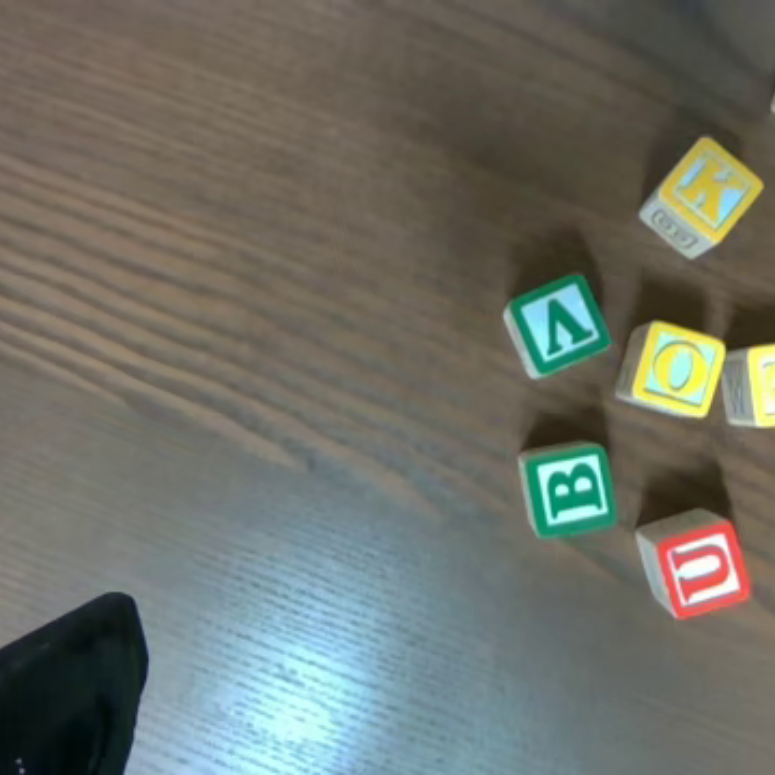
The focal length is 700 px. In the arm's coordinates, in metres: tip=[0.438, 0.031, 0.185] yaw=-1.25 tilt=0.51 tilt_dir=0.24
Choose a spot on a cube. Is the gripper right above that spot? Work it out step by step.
Cube: at (707, 194)
Going straight down, the gripper lands at: (449, 494)
Gap right in the image: about 0.095 m
Gap up in the image: about 0.115 m
Image right, in the arm's axes = (cos(yaw), sin(yaw)) = (cos(-1.25), sin(-1.25)) = (0.315, -0.949)
Image up, in the arm's axes = (-sin(yaw), cos(yaw)) = (0.949, 0.315)
Move = gap right * image right + gap up * image up = 0.095 * (0.315, -0.949) + 0.115 * (0.949, 0.315) = (0.139, -0.054) m
Target = tip + move = (0.438, 0.031) + (0.139, -0.054) = (0.577, -0.023) m
Length of the move = sqrt(0.139^2 + (-0.054)^2) = 0.149 m
Lined up (within 0.02 m)? 0.149 >= 0.02, so no
